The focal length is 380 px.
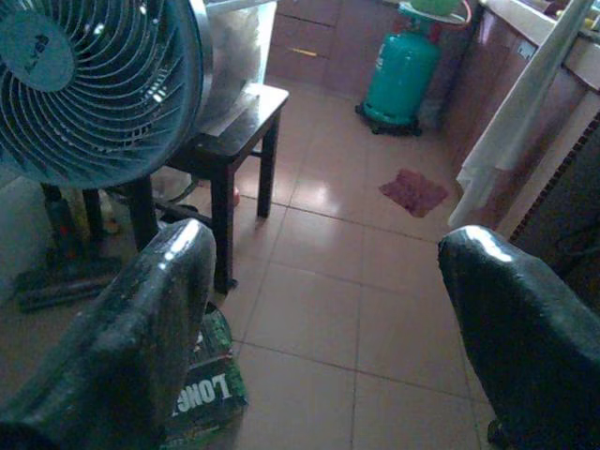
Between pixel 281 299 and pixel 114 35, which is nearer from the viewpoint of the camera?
pixel 114 35

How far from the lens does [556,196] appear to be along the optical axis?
888 millimetres

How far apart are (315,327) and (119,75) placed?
73.9cm

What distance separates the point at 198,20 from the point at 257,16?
1.675ft

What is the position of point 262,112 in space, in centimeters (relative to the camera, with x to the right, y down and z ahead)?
(-8.9, -25.0, 85.8)

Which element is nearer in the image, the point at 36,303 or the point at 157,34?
the point at 157,34

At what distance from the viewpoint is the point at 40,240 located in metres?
0.89

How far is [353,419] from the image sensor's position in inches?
30.83

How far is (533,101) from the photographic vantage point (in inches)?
37.46

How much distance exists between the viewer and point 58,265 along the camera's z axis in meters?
0.90

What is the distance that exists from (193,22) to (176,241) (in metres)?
0.28

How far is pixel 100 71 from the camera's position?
1.016 feet

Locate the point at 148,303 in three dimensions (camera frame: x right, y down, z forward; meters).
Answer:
(-0.026, 0.014, 0.065)

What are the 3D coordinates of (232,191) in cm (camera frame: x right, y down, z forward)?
(-14.5, -6.5, 79.7)

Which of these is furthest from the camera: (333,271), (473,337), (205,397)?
(333,271)

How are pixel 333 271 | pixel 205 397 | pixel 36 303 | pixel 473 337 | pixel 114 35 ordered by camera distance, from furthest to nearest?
pixel 333 271
pixel 36 303
pixel 205 397
pixel 114 35
pixel 473 337

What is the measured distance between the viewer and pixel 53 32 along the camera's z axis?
29.3 cm

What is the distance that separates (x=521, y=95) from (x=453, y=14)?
75.1 cm

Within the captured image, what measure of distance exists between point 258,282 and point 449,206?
2.548ft

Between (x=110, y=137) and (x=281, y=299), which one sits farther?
(x=281, y=299)

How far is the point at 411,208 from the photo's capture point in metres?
1.34

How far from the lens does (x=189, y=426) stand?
2.067 ft

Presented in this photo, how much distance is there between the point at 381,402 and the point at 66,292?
0.75m
